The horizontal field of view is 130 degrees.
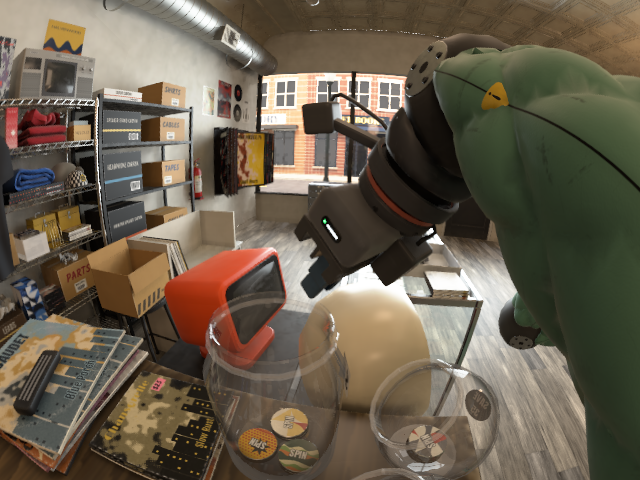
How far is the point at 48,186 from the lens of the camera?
1.061 m

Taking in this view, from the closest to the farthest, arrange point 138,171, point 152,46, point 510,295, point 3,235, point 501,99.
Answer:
point 501,99
point 3,235
point 138,171
point 152,46
point 510,295

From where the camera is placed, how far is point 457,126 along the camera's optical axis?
9.3 centimetres

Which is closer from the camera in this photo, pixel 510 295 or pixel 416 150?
pixel 416 150

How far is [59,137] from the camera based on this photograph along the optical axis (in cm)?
107.3

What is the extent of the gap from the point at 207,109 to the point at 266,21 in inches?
82.73

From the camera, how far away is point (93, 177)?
5.042 feet

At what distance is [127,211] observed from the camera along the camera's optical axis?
1.794 metres

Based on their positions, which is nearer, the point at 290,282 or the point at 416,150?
the point at 416,150

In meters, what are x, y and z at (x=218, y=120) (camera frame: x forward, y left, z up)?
(3.644, 1.463, 1.722)

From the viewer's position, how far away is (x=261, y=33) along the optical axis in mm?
4083

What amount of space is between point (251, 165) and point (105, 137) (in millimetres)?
2958

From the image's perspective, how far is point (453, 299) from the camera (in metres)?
0.817

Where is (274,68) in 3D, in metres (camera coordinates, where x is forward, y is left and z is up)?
(4.263, 0.794, 2.993)

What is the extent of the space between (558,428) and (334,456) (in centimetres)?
185.3

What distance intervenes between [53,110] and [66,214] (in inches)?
28.96

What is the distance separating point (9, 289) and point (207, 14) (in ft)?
9.931

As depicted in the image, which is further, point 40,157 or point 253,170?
point 253,170

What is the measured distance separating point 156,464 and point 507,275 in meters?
4.133

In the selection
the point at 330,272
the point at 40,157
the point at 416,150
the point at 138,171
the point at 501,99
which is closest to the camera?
the point at 501,99

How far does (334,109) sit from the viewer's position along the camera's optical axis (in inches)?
7.47

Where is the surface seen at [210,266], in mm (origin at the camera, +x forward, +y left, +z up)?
(759, 311, -75)

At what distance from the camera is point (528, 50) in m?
0.061
